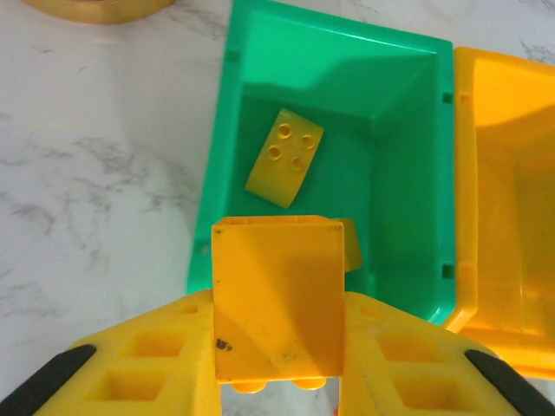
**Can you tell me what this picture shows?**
A gripper with yellow fingers holds an orange-yellow block above a green bin with yellow toy bricks inside, next to a yellow-orange bin on a white, grey-veined surface.

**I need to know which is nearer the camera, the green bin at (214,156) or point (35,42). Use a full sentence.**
Of the green bin at (214,156) and point (35,42), the shallower in depth is the green bin at (214,156).

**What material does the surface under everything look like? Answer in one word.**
Marble

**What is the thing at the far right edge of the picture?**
It is a yellow-orange plastic bin, only partly in view.

